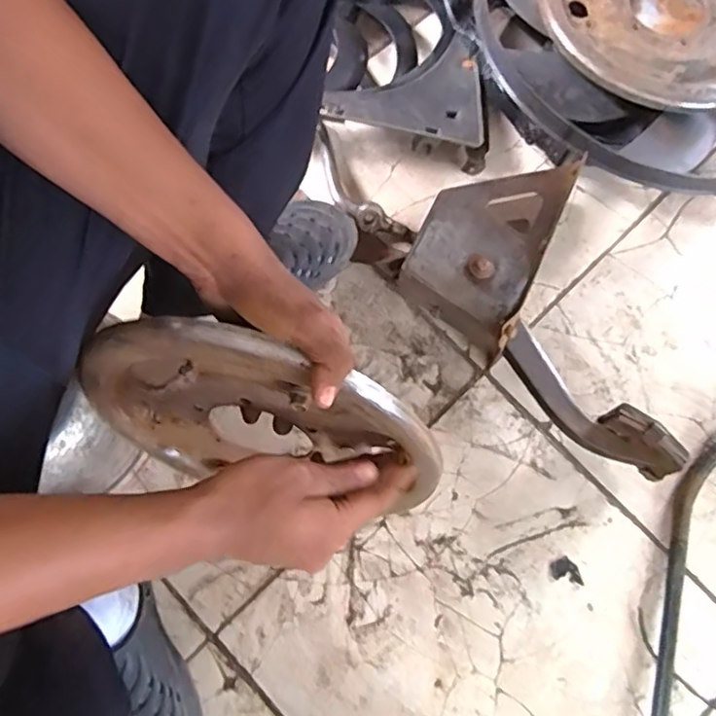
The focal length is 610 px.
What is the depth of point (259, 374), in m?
0.489
